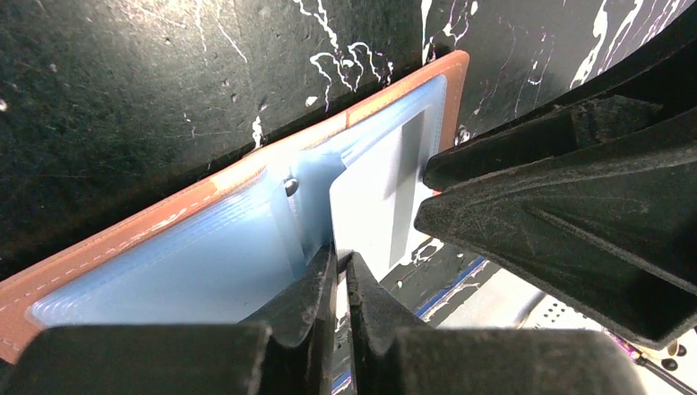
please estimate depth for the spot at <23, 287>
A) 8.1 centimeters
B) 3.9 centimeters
A)

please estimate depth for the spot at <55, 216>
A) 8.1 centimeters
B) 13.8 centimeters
A)

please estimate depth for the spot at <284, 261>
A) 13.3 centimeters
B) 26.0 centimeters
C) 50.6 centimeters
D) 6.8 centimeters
A)

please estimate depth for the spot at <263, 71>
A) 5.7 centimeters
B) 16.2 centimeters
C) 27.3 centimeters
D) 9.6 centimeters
D)

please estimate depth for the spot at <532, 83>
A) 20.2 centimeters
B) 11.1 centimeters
A)

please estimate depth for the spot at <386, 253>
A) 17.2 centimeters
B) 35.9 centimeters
A)

